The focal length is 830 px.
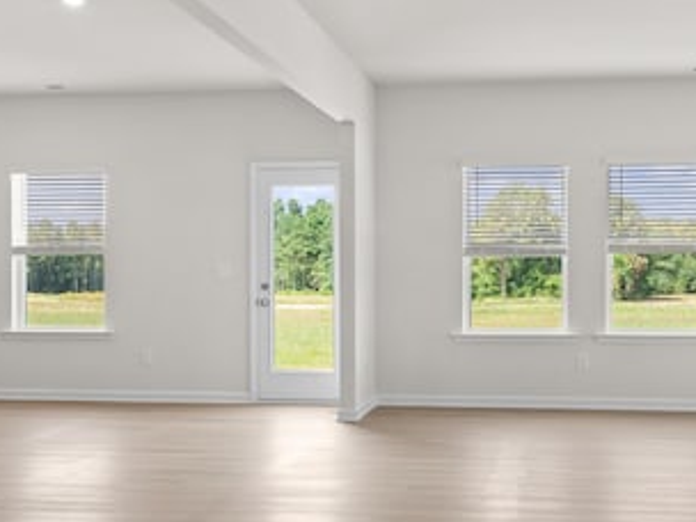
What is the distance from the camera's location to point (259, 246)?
25.4 ft

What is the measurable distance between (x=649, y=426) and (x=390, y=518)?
2.98 metres

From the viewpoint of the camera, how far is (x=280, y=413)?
7.15 metres

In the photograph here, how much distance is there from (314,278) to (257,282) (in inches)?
20.3

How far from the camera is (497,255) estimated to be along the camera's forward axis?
7272 millimetres

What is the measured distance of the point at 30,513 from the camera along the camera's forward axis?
4373mm

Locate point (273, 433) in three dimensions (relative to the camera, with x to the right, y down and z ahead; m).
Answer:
(-0.53, 1.28, 6.28)

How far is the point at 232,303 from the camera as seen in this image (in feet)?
25.5

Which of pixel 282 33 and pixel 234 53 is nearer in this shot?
pixel 282 33

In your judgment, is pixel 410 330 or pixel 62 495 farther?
pixel 410 330

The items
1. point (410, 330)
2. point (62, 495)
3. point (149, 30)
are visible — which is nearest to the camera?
point (62, 495)

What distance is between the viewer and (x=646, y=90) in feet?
22.8

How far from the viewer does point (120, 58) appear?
6.73 m

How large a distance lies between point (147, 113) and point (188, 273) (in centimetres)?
153

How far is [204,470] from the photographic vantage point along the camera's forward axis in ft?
17.0

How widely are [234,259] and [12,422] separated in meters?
2.20

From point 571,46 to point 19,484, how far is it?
4.60 metres

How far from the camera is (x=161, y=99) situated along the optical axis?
7992mm

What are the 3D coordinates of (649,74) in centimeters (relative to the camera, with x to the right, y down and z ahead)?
(255, -158, 680)

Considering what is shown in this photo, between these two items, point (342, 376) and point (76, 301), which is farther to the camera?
point (76, 301)

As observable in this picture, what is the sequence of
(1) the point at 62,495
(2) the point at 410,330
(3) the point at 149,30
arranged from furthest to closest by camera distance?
(2) the point at 410,330 → (3) the point at 149,30 → (1) the point at 62,495

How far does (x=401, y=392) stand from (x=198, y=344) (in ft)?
6.31

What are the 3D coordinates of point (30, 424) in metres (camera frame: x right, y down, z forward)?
(-2.43, 1.28, 6.88)
